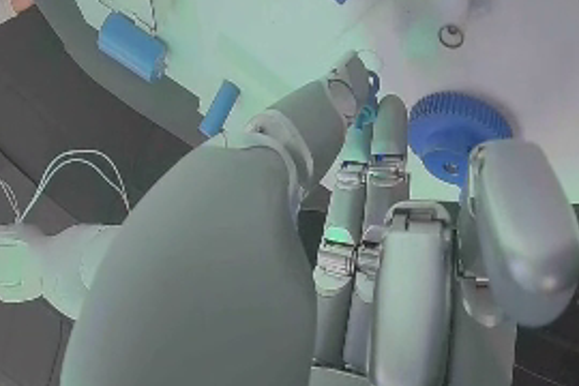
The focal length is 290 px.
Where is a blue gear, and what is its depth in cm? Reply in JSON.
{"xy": [457, 131], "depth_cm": 11.4}
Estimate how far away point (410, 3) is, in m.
0.094
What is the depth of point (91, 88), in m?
1.148
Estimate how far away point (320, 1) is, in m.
0.113
